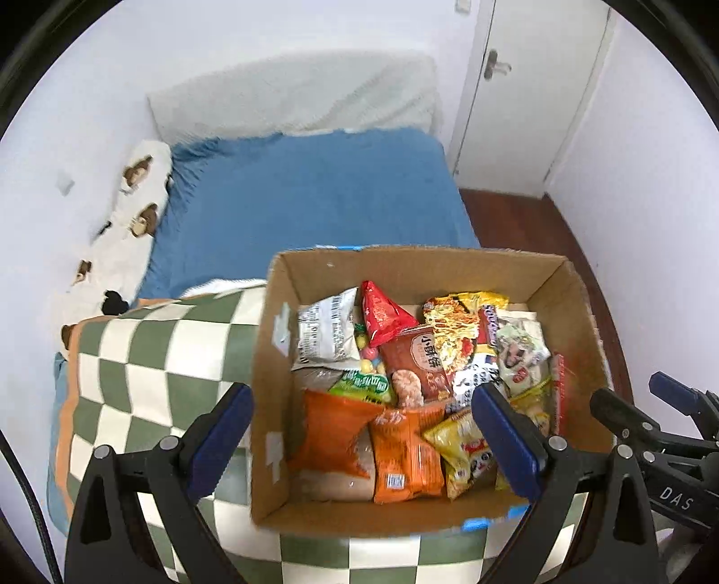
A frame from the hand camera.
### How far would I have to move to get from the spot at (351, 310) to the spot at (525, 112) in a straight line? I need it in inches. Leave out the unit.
68.8

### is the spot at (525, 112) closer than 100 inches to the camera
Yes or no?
yes

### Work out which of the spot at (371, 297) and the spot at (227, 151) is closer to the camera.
spot at (371, 297)

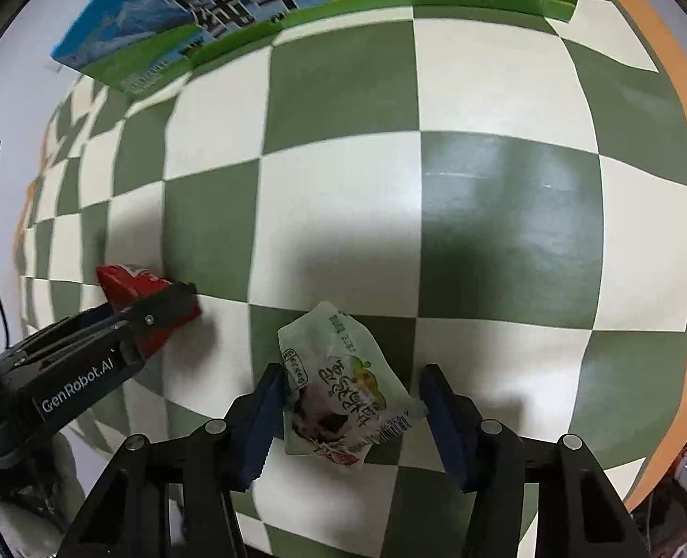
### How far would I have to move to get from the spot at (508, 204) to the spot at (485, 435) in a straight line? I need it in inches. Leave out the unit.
2.9

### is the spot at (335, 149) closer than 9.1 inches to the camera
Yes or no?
yes

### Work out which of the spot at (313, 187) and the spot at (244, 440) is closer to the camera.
spot at (244, 440)

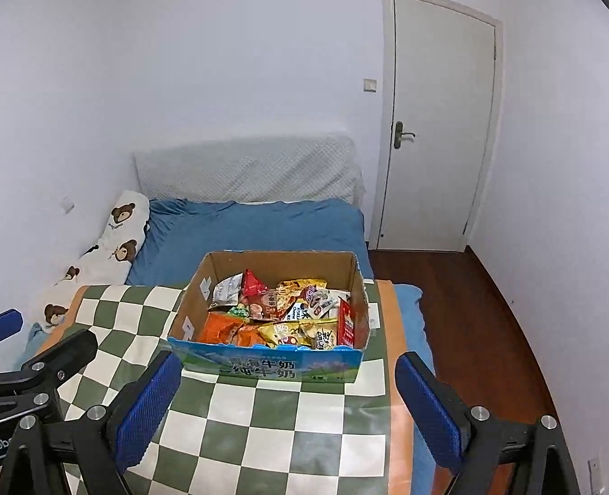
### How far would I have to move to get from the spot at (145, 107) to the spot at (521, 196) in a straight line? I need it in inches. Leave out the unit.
100.6

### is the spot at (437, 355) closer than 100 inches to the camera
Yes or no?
yes

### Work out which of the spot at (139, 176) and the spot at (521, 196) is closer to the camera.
spot at (521, 196)

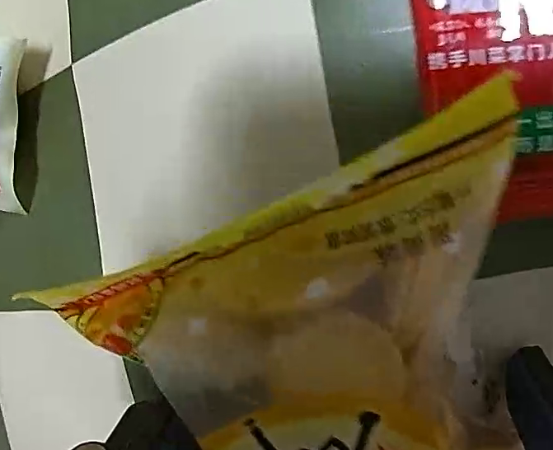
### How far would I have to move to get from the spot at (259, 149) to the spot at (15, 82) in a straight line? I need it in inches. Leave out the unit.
3.4

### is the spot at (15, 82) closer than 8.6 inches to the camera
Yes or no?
yes

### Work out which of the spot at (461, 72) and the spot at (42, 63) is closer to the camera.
spot at (461, 72)

